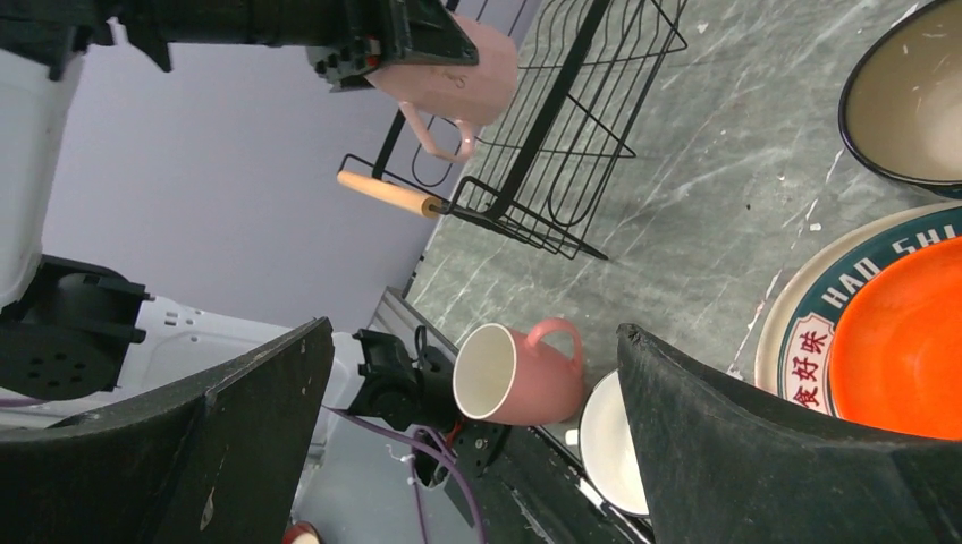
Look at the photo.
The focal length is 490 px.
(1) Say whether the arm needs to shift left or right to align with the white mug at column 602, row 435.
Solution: right
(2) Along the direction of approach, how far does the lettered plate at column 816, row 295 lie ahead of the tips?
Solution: ~107 mm
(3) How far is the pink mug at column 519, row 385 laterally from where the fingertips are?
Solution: 29 mm right
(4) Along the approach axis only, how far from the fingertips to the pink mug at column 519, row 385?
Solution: ~102 mm
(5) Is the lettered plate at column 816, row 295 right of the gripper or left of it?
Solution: right
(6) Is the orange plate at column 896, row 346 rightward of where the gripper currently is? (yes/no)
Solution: yes
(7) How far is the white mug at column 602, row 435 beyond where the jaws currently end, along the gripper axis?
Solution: ~68 mm
